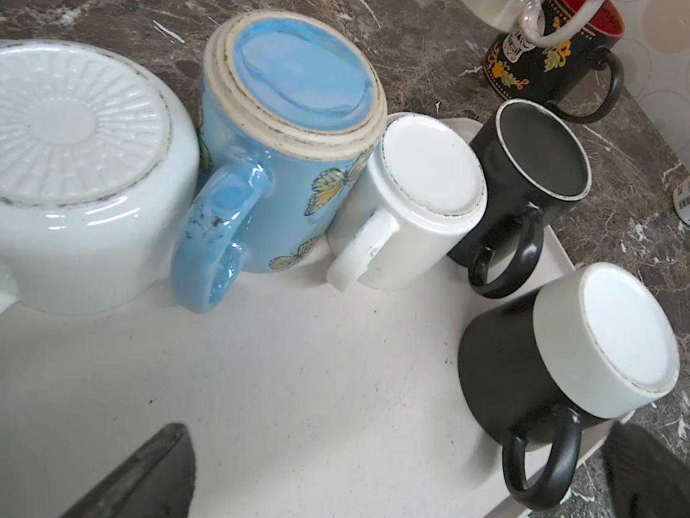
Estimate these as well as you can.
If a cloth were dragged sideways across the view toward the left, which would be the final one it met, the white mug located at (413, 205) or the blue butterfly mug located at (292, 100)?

the blue butterfly mug

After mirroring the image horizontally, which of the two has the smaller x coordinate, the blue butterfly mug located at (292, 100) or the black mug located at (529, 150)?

the black mug

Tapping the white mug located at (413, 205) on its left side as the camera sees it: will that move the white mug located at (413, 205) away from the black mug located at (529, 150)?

no

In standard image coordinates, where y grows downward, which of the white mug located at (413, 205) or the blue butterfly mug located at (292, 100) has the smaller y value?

the blue butterfly mug

